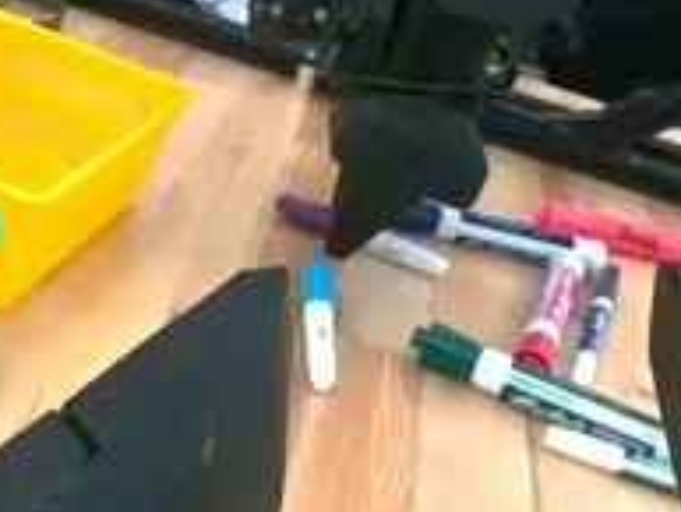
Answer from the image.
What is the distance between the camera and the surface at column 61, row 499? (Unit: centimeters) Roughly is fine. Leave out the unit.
7
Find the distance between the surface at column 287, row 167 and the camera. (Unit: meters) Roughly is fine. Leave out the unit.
0.62
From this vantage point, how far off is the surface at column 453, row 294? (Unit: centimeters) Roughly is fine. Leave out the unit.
55
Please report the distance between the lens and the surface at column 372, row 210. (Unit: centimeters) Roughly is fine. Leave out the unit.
48
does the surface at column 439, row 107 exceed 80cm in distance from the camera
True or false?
False
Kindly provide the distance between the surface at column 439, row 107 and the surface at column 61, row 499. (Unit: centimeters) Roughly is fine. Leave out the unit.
40
